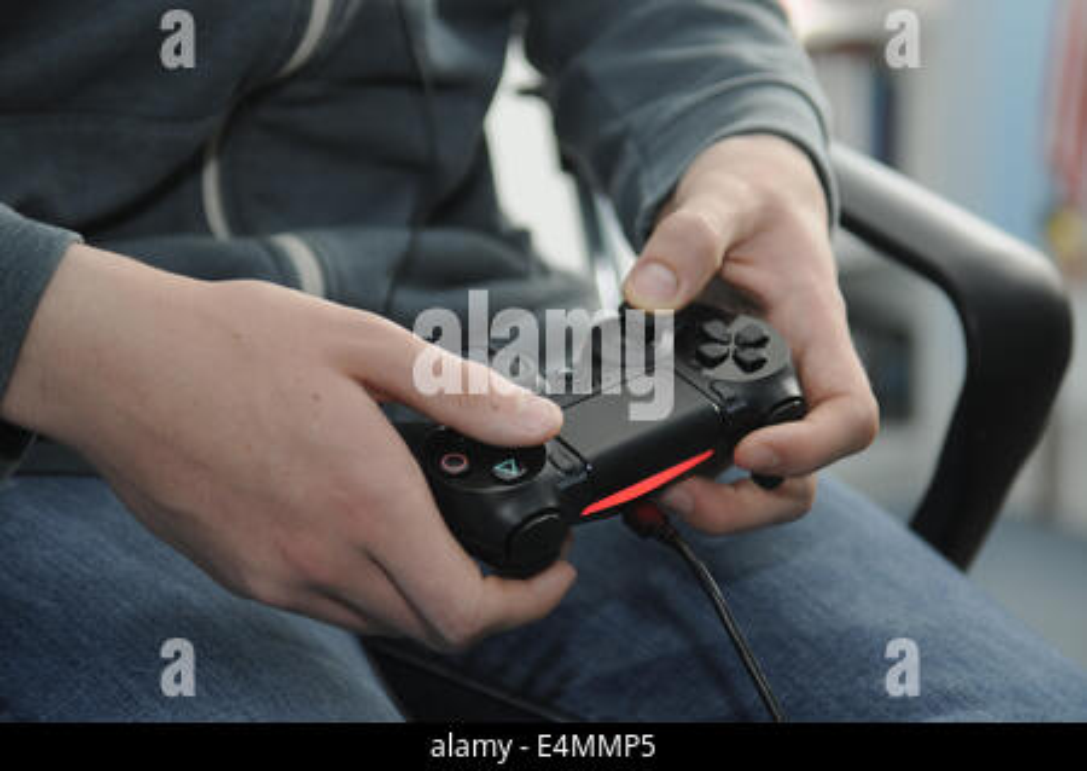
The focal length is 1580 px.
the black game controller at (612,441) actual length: 14cm
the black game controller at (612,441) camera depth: 61cm
